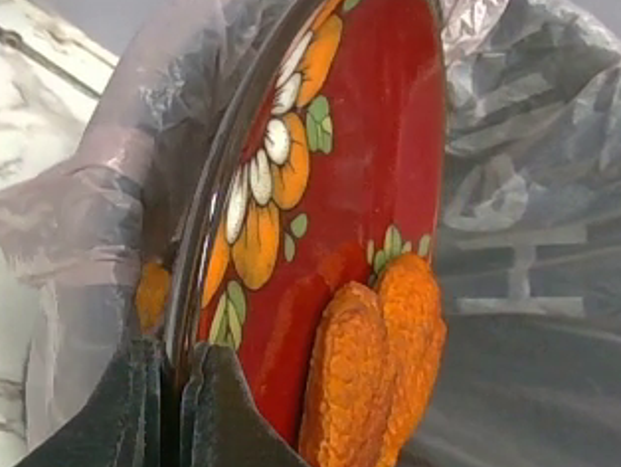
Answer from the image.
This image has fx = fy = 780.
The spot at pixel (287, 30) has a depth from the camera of 14.2 cm.
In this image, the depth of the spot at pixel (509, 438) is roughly 32.9 cm.
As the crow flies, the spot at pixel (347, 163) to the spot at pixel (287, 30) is 6.2 cm.
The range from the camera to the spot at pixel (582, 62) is 28.3 cm.
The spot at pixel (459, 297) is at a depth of 35.2 cm.
